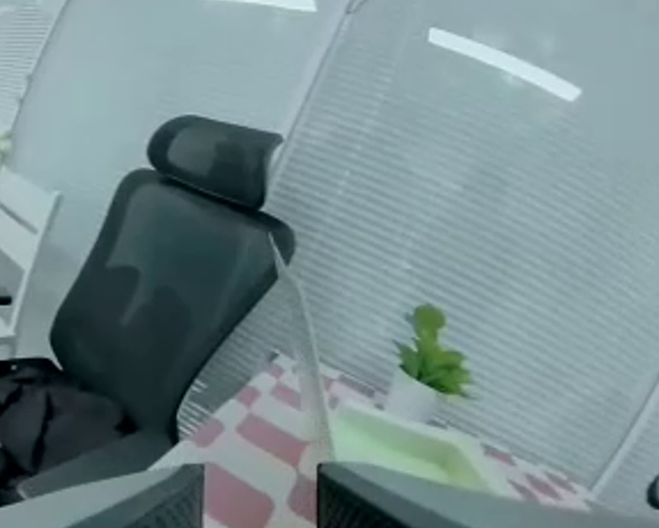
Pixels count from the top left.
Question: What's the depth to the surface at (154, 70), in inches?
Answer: The depth of the surface at (154, 70) is 34.6 in.

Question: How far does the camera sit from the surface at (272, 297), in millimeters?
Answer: In this image, the depth of the surface at (272, 297) is roughly 829 mm.

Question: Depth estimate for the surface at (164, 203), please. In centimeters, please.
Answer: The distance from the camera to the surface at (164, 203) is 72.8 cm.

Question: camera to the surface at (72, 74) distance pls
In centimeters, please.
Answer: From the viewpoint of this photo, the surface at (72, 74) is 92.7 cm away.

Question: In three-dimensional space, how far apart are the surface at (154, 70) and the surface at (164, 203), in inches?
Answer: Measured point to point, the surface at (154, 70) and the surface at (164, 203) are 19.0 in apart.

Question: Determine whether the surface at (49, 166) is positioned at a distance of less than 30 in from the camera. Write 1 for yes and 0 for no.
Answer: 0

